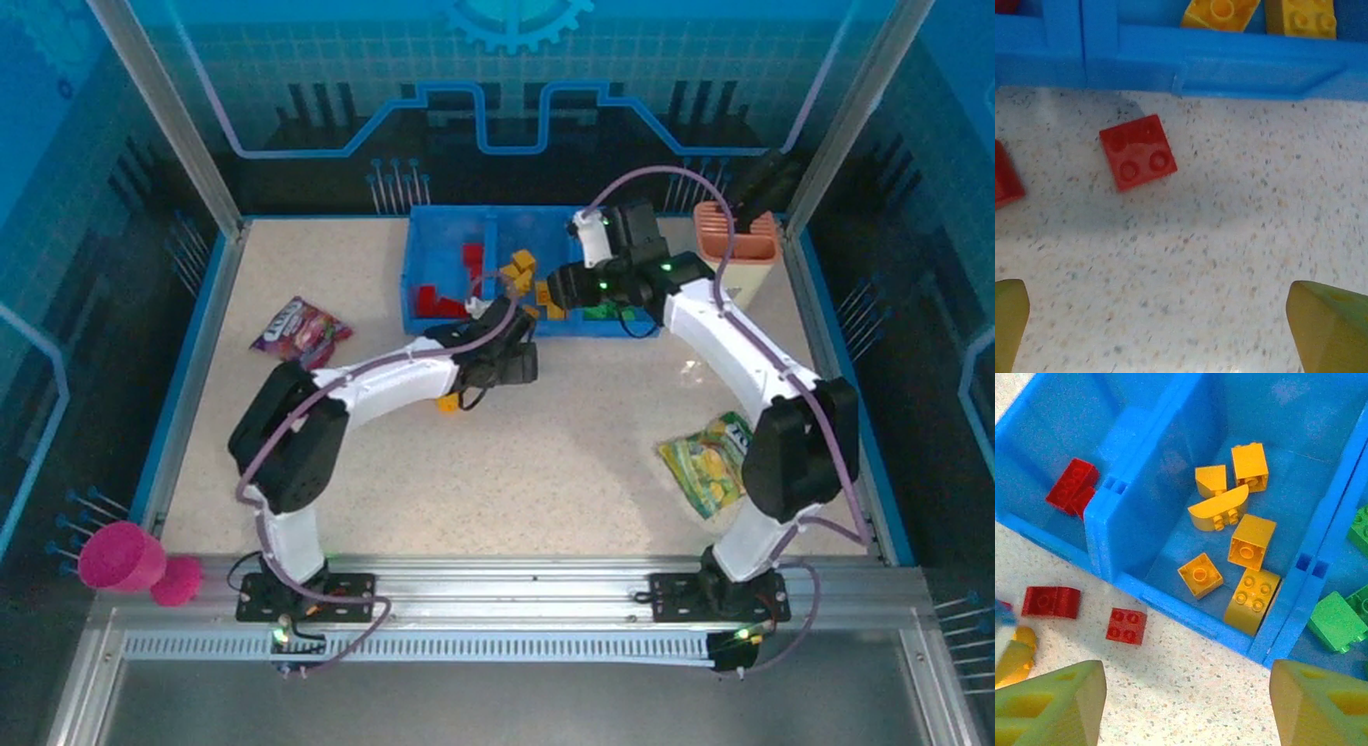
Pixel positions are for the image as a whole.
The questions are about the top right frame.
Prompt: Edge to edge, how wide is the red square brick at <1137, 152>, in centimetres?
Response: 3.1

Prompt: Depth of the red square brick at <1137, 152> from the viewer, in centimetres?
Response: 15.1

